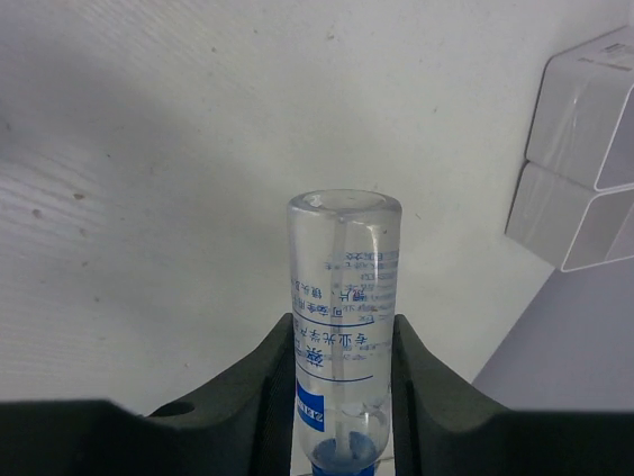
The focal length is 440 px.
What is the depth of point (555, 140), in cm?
37.4
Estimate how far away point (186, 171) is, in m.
0.198
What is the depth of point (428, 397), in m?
0.081
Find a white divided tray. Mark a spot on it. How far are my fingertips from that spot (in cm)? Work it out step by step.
Where the fingertips would meet: at (342, 346), depth ≈ 14.8 cm
White divided tray: at (608, 132), depth ≈ 33.6 cm
Ahead = object depth - fingertip depth = 33.6 - 14.8 = 18.8 cm
Right of the fingertips ≈ 19.5 cm
Down from the fingertips ≈ -13.4 cm
Straight-line distance = √(ahead² + right² + down²) = √(18.8² + 19.5² + (-13.4)²) = 30.2 cm
